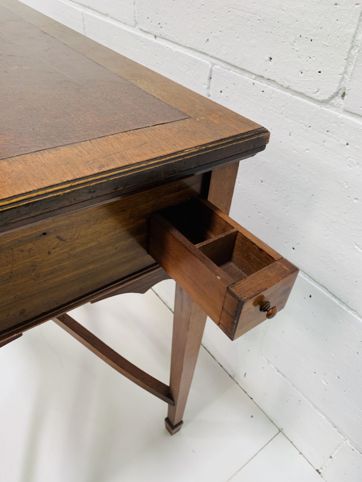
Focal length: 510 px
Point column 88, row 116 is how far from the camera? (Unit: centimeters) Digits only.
116.6

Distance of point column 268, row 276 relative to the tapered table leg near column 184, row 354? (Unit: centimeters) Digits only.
55.4

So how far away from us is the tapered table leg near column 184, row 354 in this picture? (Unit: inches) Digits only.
60.8

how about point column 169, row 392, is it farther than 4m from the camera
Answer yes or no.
No.

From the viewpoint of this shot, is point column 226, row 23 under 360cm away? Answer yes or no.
Yes.

